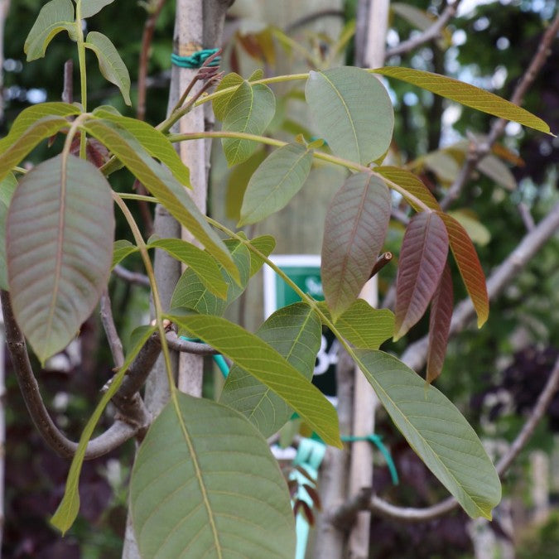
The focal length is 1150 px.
Query: I want to know how far the drooping leaf at pixel (77, 460) is from the reddish new leaf at pixel (354, 238). In mm, please. Number only.
Result: 213
Query: Of the green compound leaf at pixel (58, 249) and the spot at (91, 0), which lies nearer to the camera?
Result: green compound leaf at pixel (58, 249)
Query: Where along the depth axis is the reddish new leaf at pixel (354, 238), counting from the camera (mm)? Number only.
Result: 693
Query: Guess how far the drooping leaf at pixel (77, 460) is from the lens. In mm, please. Number only.
Result: 689
Query: Is the spot at (235, 348) out past 1000 millimetres from the camera?
Result: No
Query: Tell me the distance from the camera to the spot at (37, 180). In mm, please. Number only.
Result: 633
Query: Depth of the spot at (218, 469) from the viewer (mm)? Number only.
Result: 675
